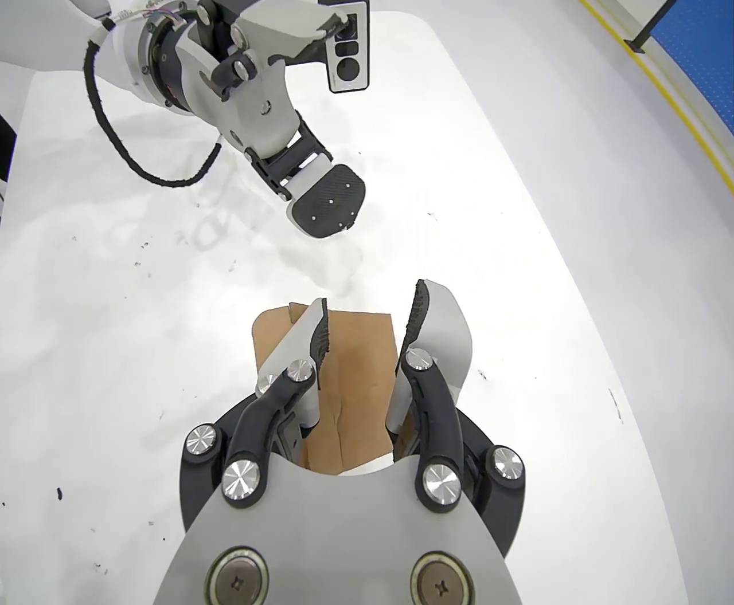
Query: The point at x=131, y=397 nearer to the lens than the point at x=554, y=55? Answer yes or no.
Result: Yes
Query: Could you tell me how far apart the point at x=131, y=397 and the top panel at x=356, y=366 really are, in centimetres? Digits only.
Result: 19.0
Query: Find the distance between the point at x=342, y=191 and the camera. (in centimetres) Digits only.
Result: 20.6
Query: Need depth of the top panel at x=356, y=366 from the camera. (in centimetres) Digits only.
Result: 25.2
